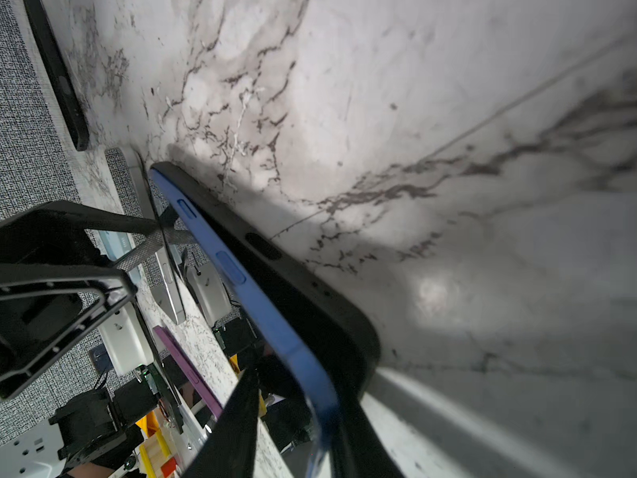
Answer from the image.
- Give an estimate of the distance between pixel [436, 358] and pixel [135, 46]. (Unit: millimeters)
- Just about 195 mm.
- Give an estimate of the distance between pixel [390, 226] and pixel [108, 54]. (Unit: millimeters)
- Just about 224 mm.
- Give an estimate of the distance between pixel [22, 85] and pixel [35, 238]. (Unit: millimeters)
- Just about 622 mm.
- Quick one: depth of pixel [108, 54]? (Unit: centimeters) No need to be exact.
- The depth is 17 cm.
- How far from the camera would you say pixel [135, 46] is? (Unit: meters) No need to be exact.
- Around 0.14 m.
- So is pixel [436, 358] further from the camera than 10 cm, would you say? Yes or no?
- no
